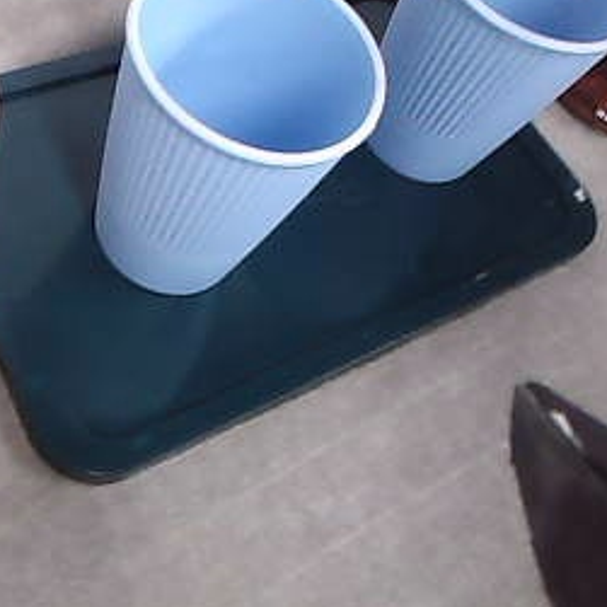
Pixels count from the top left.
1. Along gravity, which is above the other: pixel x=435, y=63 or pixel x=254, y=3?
pixel x=254, y=3
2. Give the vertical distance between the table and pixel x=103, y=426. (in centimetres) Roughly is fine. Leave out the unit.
0
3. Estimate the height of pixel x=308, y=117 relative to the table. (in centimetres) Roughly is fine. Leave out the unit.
8
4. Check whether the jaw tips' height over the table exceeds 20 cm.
yes
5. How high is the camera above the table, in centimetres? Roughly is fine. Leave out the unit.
35
